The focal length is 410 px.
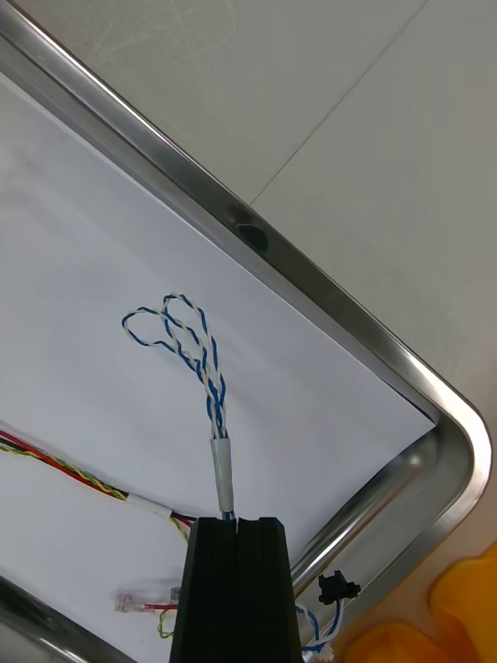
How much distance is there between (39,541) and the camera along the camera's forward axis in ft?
0.705

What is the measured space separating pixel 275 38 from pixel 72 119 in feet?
0.313

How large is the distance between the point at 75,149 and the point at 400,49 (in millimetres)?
152

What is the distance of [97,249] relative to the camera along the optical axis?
0.189m

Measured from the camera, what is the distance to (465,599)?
0.214 meters

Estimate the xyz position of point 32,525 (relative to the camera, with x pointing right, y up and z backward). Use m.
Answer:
(-0.109, -0.102, -0.213)

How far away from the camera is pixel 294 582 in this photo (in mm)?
225

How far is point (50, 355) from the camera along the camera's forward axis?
0.646 feet

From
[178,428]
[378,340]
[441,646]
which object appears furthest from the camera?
[441,646]

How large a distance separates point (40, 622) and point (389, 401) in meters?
0.225

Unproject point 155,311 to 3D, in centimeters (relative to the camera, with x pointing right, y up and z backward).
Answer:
(-4.0, 0.9, -19.5)

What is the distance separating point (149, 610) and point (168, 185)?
0.224 meters

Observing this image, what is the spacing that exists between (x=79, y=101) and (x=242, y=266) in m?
0.093

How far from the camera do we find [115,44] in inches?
6.91

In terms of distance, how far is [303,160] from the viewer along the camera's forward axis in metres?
0.187

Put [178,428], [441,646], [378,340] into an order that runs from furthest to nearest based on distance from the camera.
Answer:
[441,646], [178,428], [378,340]

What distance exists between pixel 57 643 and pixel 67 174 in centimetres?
24.9

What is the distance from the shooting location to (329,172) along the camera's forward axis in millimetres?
189

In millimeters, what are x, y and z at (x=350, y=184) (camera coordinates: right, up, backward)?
(52, 68, -190)

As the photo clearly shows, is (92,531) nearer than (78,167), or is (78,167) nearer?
(78,167)

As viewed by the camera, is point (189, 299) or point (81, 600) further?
point (81, 600)

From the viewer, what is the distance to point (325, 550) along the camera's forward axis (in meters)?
0.221
